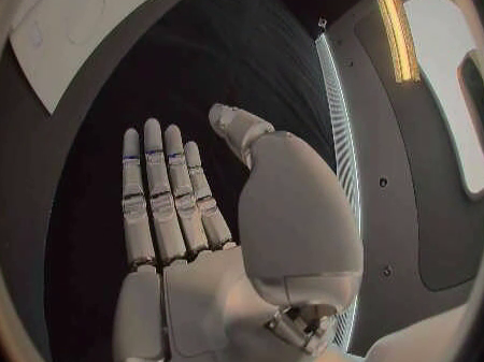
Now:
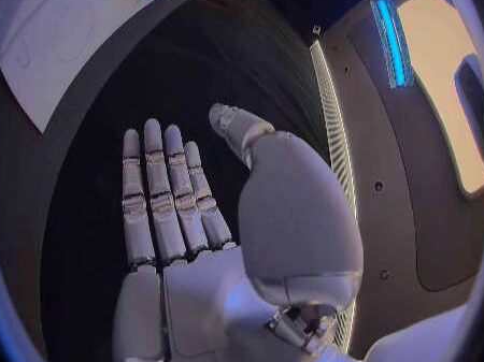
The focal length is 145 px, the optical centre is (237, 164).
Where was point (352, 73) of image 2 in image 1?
[357, 68]
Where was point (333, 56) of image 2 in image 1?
[339, 50]
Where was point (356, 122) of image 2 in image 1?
[361, 118]
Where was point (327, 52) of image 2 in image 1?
[333, 45]
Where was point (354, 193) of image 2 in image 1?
[358, 189]
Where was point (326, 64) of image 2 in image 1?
[331, 59]
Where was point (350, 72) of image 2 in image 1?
[355, 67]
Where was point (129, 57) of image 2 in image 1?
[137, 46]
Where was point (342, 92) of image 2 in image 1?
[348, 87]
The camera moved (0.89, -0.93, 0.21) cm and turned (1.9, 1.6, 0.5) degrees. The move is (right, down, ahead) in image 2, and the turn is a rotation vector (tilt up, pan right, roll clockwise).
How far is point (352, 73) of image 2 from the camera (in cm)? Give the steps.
In image 1: (357, 68)
Lens distortion: too large to triangulate
Estimated depth ≈ 160.2 cm
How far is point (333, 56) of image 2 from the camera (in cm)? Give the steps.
In image 1: (339, 50)
Lens distortion: too large to triangulate
Estimated depth ≈ 194.1 cm
